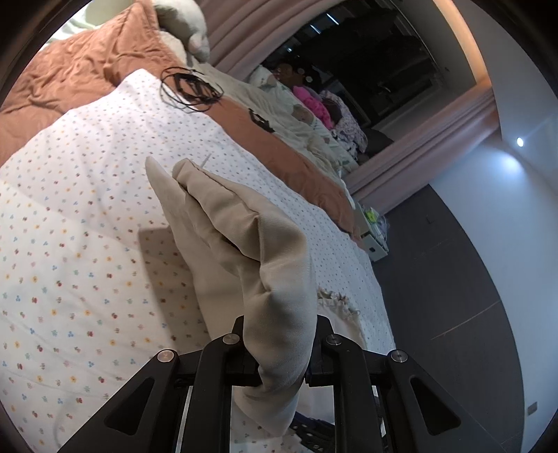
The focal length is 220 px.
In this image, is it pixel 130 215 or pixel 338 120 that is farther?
pixel 338 120

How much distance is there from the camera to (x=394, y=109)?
80.95 inches

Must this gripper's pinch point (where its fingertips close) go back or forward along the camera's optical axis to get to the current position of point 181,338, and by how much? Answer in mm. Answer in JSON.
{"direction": "forward", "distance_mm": 113}

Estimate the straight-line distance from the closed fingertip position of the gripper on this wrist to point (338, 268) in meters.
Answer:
0.650

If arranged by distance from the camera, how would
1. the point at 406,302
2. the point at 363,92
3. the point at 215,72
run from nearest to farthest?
1. the point at 215,72
2. the point at 406,302
3. the point at 363,92

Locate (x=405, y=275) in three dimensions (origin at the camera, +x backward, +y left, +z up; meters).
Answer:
(-1.671, -1.128, -0.297)

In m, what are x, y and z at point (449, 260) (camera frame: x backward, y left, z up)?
(-1.399, -1.443, -0.151)

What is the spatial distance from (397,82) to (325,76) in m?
0.868

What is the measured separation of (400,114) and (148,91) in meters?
2.735

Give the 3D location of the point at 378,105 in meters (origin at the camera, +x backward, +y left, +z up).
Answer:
(-2.054, -1.224, 1.708)

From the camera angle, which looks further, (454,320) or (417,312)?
(417,312)

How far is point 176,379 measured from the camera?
6.0 centimetres

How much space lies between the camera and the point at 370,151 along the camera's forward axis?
6.146 feet

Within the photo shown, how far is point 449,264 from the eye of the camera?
1388 millimetres

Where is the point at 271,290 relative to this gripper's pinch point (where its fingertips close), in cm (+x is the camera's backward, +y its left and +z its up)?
(5.9, 0.3, 1.8)

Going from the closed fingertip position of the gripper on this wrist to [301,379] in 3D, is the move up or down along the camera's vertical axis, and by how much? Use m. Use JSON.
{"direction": "down", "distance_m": 0.019}

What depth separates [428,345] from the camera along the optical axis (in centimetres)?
124.8

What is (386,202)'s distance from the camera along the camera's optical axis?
189.5 centimetres

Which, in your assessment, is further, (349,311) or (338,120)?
(338,120)

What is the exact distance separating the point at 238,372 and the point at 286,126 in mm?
1219

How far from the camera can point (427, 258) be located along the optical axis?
1567 mm

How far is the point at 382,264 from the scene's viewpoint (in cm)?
188.9

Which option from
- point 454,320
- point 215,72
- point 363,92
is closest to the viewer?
point 215,72

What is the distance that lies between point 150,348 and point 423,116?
9.382ft

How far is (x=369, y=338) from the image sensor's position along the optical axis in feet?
2.048

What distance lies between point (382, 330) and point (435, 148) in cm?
165.8

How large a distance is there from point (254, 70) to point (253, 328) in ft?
5.305
